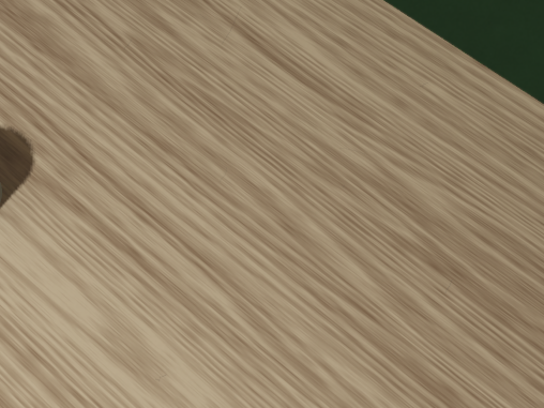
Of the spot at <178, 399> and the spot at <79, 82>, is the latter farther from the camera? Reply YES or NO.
YES
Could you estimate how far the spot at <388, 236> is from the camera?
Roughly 45 cm from the viewpoint.
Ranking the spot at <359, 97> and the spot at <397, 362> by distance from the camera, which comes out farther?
It's the spot at <359, 97>.
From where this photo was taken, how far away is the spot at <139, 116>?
Estimated at 47 cm.
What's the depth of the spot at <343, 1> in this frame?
Close to 52 cm.
